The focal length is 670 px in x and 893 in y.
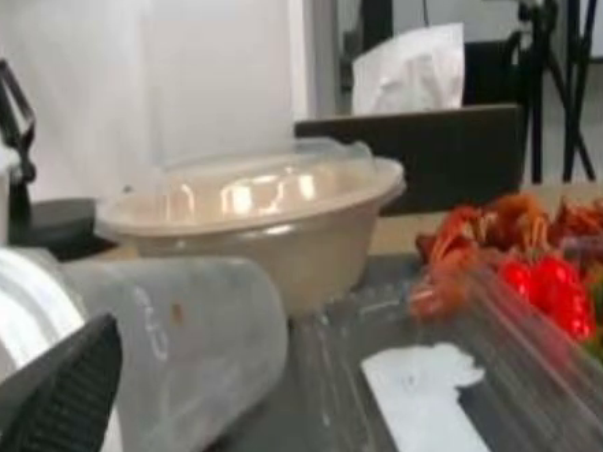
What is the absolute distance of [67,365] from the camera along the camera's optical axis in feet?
0.331

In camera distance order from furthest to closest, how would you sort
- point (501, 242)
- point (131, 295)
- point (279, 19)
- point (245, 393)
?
point (279, 19), point (501, 242), point (245, 393), point (131, 295)

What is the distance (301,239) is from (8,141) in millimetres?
387

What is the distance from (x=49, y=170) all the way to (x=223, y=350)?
23.87 inches

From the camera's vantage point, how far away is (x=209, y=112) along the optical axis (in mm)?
749

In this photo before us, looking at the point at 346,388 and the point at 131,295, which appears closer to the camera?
the point at 131,295

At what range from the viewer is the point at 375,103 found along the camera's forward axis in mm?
708

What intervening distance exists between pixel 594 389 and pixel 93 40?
2.194ft

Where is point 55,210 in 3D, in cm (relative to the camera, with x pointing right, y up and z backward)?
(-24.3, 1.0, -67.0)

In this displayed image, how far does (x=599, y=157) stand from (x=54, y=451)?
2878mm

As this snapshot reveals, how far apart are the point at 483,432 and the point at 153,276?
0.145 metres

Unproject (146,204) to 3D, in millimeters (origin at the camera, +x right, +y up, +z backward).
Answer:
(-102, 10, -446)

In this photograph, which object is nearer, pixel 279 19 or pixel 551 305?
pixel 551 305

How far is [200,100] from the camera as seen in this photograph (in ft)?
2.454

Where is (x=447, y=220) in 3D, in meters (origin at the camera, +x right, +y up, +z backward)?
(0.111, 0.003, -0.499)

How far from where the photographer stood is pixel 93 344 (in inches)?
4.31

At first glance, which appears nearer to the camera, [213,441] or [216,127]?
[213,441]

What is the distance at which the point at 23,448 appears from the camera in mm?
88

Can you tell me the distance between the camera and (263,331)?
1.013 feet

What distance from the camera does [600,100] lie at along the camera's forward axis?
8.614 ft

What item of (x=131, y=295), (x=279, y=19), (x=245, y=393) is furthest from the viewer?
(x=279, y=19)

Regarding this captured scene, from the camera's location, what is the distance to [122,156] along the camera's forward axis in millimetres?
802

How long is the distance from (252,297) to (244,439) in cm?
4.9
